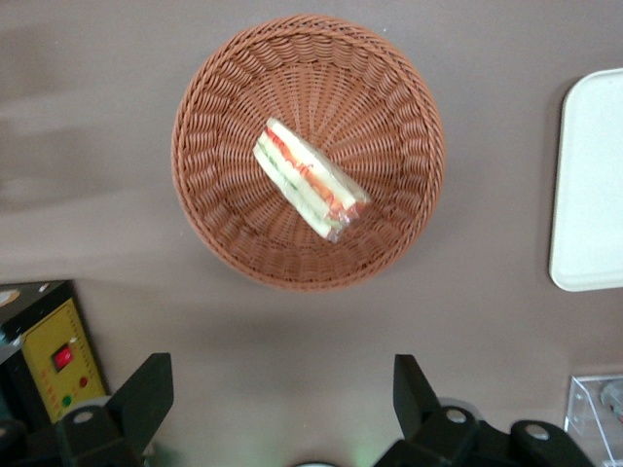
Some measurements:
How far off is pixel [531, 21] from whoever took this picture in centimeters?

39.9

What is the distance between the camera and pixel [192, 42] in centimeters?

41.7

Pixel [189, 171] is how far from the camera in centimeters?

41.8

depth of pixel [394, 249]
In centimeters, please.

43.1

Find the depth of pixel [402, 131]. In centimeters, please.

42.5

how far is pixel [192, 42] from pixel [189, 171] in real life
In centimeters, please.

14.4

distance pixel [402, 131] and pixel [531, 21]
In centimeters, please.

17.4

